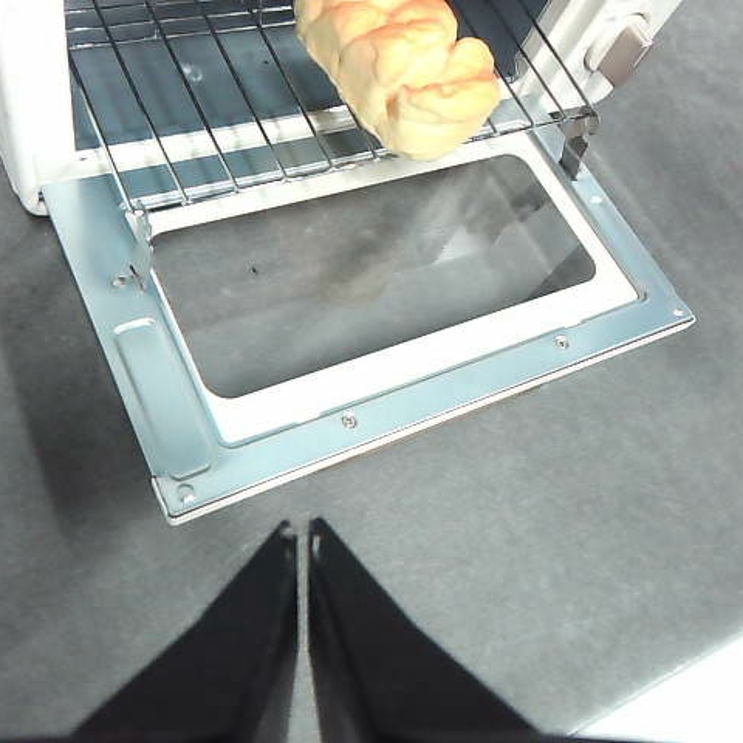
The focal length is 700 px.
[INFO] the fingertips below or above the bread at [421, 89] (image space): Below
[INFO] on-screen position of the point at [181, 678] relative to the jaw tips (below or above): Below
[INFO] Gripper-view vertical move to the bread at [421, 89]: Up
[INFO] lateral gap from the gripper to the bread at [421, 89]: 5 centimeters to the right
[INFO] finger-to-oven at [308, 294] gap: 25 centimeters
